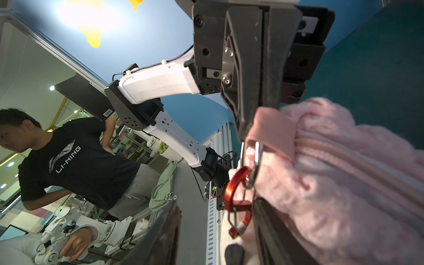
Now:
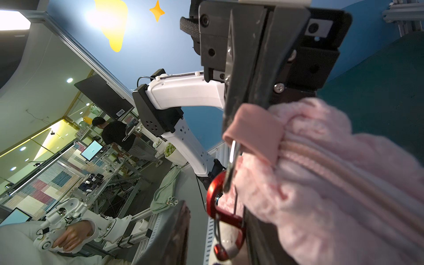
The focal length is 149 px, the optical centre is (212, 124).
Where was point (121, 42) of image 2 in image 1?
[99, 37]
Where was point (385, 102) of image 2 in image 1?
[371, 72]
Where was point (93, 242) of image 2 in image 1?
[94, 248]
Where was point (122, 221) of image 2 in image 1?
[122, 223]
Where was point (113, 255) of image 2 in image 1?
[116, 258]
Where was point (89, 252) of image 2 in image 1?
[92, 259]
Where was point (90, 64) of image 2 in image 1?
[68, 64]
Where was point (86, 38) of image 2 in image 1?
[61, 36]
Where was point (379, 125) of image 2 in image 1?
[368, 95]
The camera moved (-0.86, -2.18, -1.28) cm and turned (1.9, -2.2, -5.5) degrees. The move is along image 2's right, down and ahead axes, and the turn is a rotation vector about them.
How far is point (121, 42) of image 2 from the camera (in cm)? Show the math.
Match in image 1: (99, 37)
Lens distortion: small, but non-square pixels can throw off triangulation
Depth ≈ 69.7 cm
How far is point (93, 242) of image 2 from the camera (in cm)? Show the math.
Match in image 1: (94, 248)
Lens distortion: small, but non-square pixels can throw off triangulation
Depth ≈ 86.0 cm
